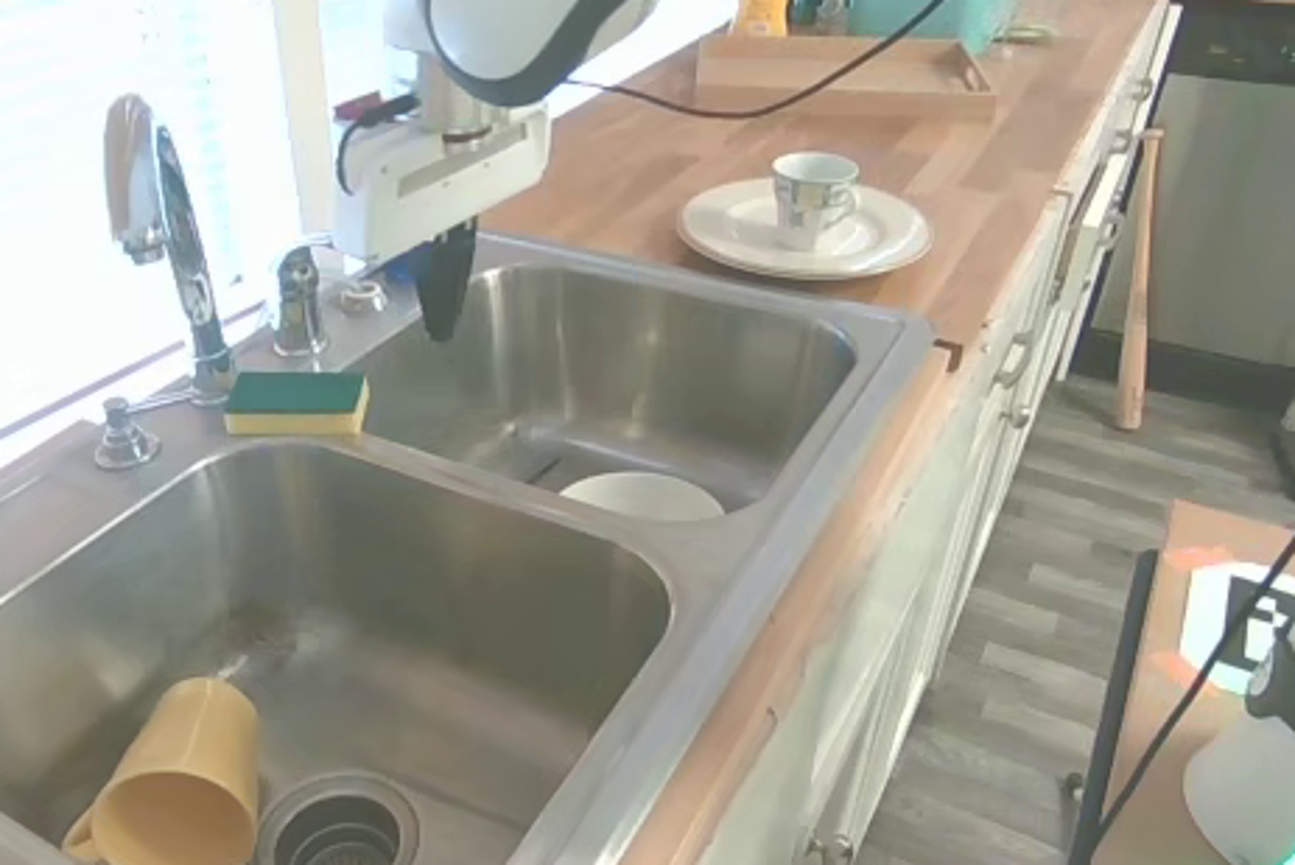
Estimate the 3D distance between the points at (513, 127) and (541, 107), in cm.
2.4
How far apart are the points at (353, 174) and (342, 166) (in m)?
0.010
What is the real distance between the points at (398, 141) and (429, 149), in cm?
2.9
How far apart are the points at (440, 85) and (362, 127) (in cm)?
5.7
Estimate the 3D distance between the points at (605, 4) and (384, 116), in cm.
19.1
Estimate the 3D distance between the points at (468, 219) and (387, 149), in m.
0.119
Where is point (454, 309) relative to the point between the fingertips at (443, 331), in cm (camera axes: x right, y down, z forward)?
0.9, -1.4, -2.0
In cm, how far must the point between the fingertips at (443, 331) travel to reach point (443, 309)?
3.2
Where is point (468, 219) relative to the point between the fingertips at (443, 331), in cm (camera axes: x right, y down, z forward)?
2.1, -7.5, -5.1
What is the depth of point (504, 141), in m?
0.782
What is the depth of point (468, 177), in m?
0.760
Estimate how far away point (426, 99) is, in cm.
69.5
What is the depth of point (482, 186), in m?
0.776
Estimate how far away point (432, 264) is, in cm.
78.9
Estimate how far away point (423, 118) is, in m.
0.703
